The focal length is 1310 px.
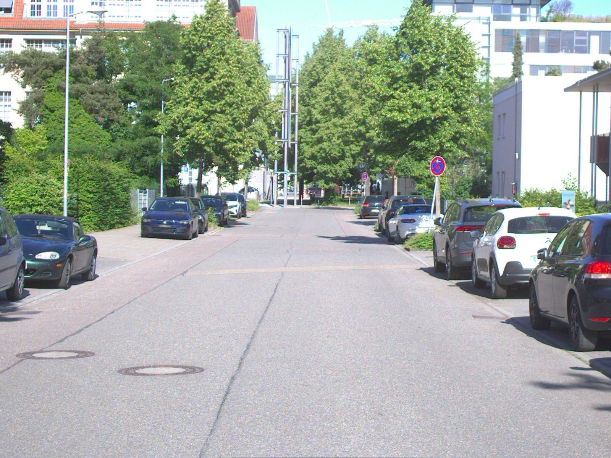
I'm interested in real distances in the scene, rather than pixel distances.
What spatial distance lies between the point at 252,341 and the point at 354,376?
10.2 ft

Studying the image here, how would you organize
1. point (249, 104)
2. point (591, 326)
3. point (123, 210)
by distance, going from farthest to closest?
1. point (249, 104)
2. point (123, 210)
3. point (591, 326)

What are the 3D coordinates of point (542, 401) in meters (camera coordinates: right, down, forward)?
(1.91, 1.38, 10.56)

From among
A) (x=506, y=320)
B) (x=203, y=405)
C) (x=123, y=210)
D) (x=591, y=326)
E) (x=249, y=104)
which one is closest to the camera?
(x=203, y=405)

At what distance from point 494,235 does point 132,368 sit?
12473 mm

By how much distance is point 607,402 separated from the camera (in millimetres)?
10571

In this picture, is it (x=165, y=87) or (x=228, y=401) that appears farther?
(x=165, y=87)

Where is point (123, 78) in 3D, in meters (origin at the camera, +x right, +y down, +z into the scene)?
(-10.30, -8.46, 74.19)

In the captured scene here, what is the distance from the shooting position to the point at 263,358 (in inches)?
509

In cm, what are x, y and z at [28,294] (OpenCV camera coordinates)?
(-419, 99, 1984)

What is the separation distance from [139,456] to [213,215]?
4439cm

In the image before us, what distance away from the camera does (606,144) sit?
61553mm

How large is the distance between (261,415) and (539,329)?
805 cm

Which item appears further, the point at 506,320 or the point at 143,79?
the point at 143,79

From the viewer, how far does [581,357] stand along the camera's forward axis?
45.1 feet

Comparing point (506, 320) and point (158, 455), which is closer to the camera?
point (158, 455)

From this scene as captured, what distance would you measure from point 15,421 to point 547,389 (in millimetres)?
4583

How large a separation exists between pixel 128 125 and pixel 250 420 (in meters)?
62.8

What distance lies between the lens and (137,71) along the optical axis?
74634 mm

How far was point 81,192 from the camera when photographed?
153ft

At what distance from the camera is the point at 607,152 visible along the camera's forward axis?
202 ft

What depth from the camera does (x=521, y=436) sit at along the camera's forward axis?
29.1 ft

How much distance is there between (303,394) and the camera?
10.6m
